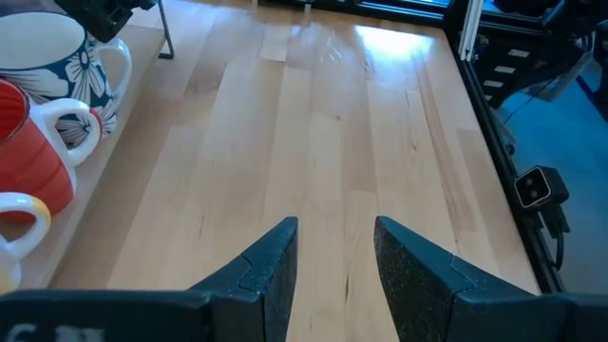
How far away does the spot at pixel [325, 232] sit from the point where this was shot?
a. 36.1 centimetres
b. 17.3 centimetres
a
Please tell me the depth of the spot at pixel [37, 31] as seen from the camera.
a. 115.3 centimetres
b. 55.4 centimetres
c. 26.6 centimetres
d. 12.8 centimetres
c
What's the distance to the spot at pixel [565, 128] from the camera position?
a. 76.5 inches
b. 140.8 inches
a
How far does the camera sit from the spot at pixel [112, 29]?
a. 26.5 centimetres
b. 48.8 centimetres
a
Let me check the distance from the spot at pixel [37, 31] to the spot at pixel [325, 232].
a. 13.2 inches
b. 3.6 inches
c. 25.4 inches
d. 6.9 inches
a
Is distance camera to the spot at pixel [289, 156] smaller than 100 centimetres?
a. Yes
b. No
a
